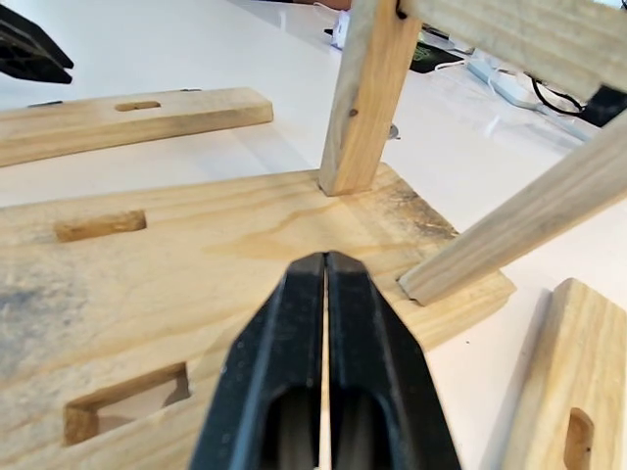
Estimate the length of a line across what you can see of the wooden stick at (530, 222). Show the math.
Physical size ≈ 1.8 cm
Opposite edges: (512, 198), (544, 241)
Size in the image = √((544 - 512)² + (241 - 198)²) = 54 px
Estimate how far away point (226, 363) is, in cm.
6.2
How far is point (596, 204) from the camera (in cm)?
8.6
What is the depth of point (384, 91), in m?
0.16
